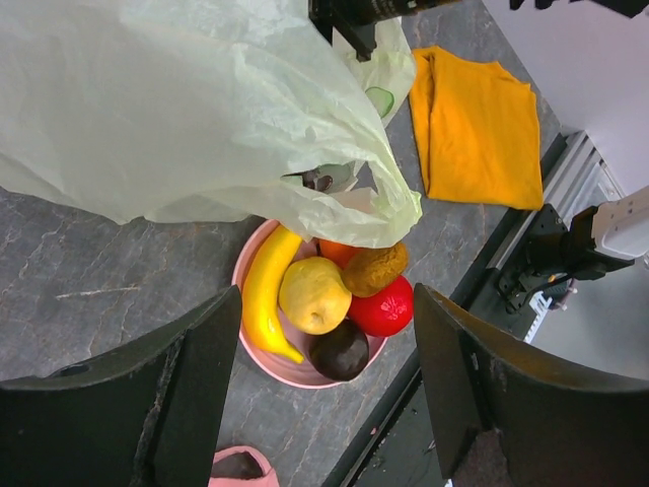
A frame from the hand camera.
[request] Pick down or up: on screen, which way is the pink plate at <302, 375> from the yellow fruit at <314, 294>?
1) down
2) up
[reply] 1)
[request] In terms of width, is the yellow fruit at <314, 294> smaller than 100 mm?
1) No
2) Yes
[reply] 2)
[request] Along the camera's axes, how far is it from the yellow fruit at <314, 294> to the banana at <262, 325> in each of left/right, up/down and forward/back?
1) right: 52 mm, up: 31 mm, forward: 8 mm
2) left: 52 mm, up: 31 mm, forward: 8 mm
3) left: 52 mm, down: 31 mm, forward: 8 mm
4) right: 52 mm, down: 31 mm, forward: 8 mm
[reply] 3)
